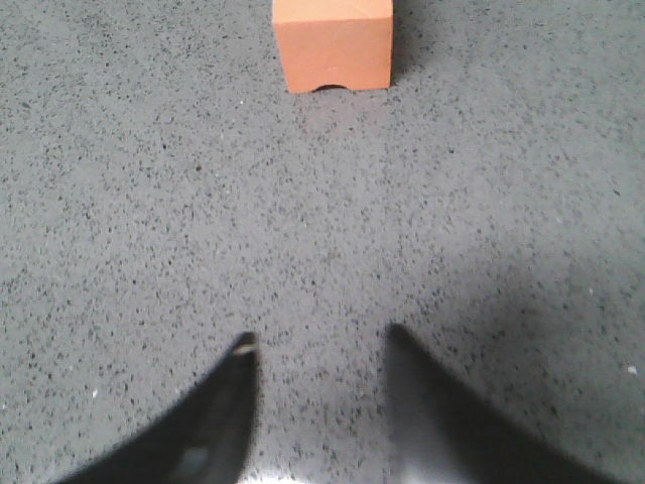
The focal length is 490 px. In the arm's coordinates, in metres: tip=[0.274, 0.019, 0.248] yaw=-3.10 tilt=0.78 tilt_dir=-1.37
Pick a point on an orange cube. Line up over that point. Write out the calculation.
Orange cube: pixel (335, 42)
Where the gripper would land: (371, 405)
Gap right in the picture ≈ -0.005 m
Gap up in the picture ≈ 0.180 m
Picture right, in the arm's axes = (cos(yaw), sin(yaw)) = (cos(-3.10), sin(-3.10)) = (-0.999, -0.042)
Picture up, in the arm's axes = (-sin(yaw), cos(yaw)) = (0.042, -0.999)
Move = gap right * picture right + gap up * picture up = -0.005 * (-0.999, -0.042) + 0.180 * (0.042, -0.999) = (0.013, -0.180) m
New position = tip + move = (0.274, 0.019) + (0.013, -0.180) = (0.287, -0.161) m
Length of the move = sqrt(0.013^2 + (-0.180)^2) = 0.180 m
Lined up before moving (within 0.02 m)? 0.180 >= 0.02, so no
